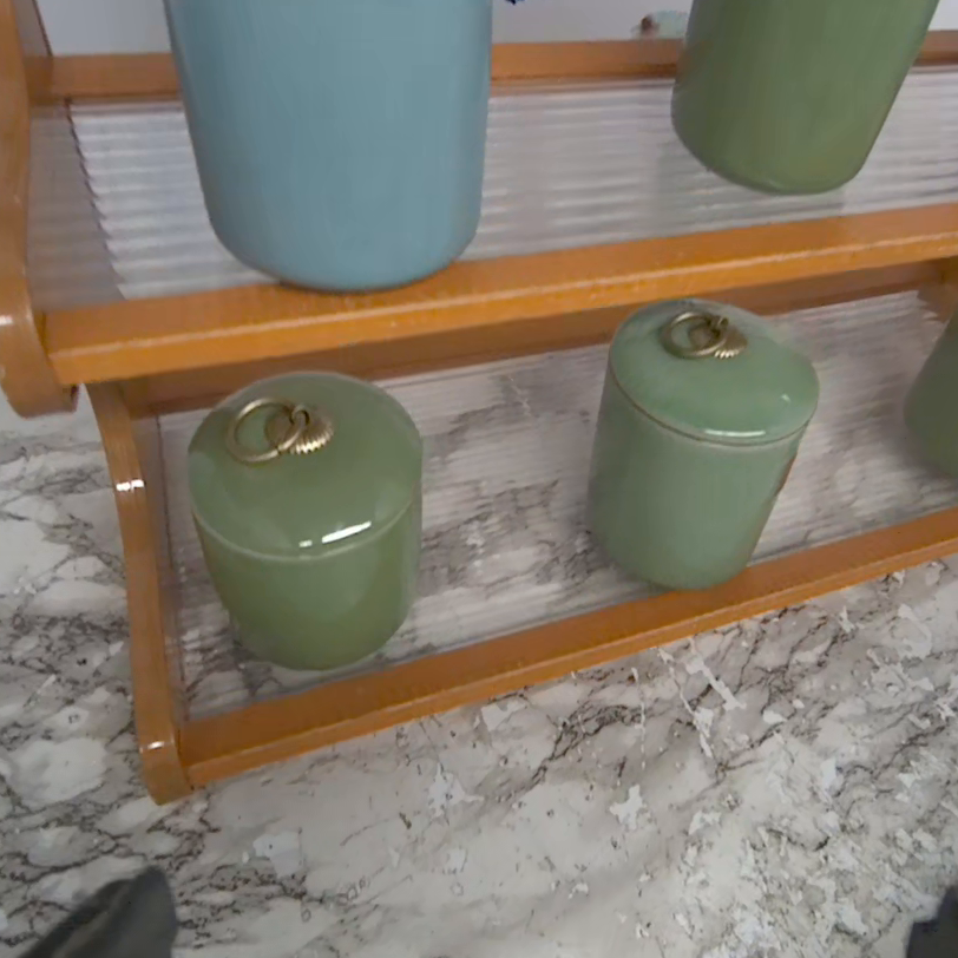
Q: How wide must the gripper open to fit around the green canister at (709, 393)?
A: I'd estimate 7.3 centimeters.
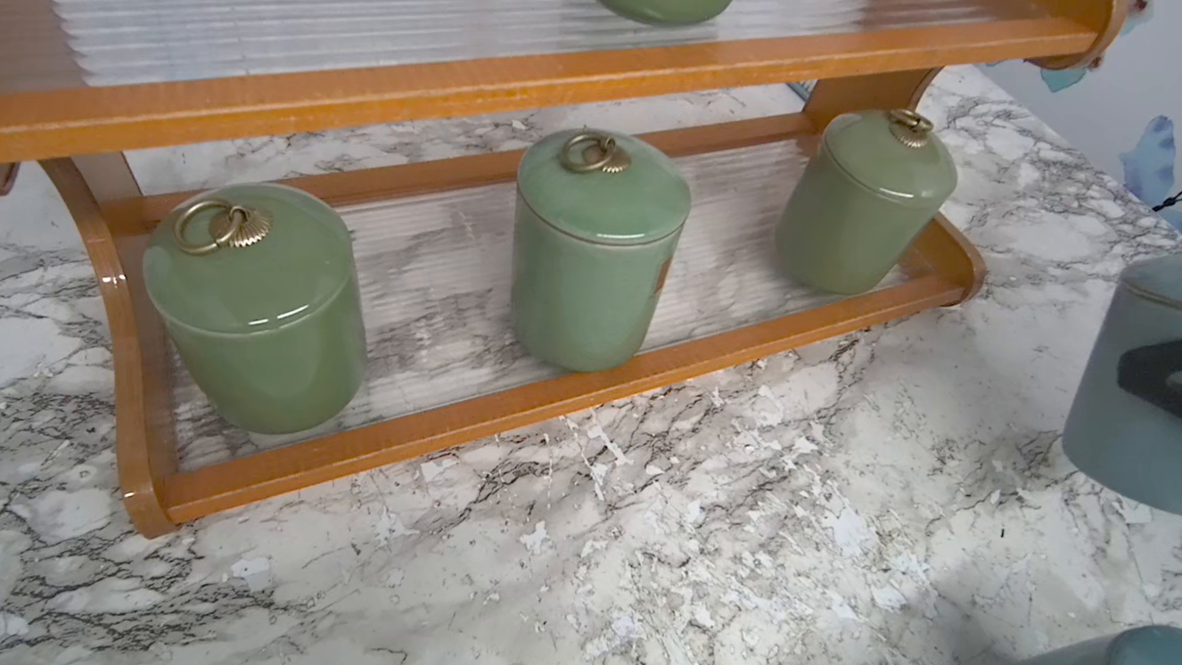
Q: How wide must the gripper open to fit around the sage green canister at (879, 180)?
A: I'd estimate 7.0 centimeters.
